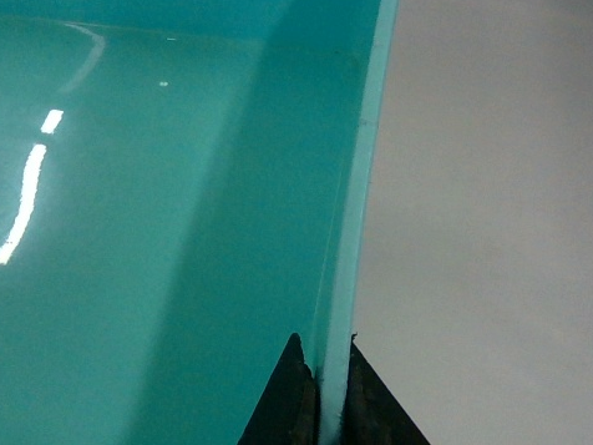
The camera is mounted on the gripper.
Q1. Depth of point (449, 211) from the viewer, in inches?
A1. 12.9 in

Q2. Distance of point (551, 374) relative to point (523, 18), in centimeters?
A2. 27.5 cm

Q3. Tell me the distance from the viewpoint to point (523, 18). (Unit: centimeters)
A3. 40.2 cm

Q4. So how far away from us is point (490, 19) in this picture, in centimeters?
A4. 40.5 cm

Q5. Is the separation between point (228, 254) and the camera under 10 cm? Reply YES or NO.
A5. NO

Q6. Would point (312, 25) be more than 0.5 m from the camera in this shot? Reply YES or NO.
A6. NO

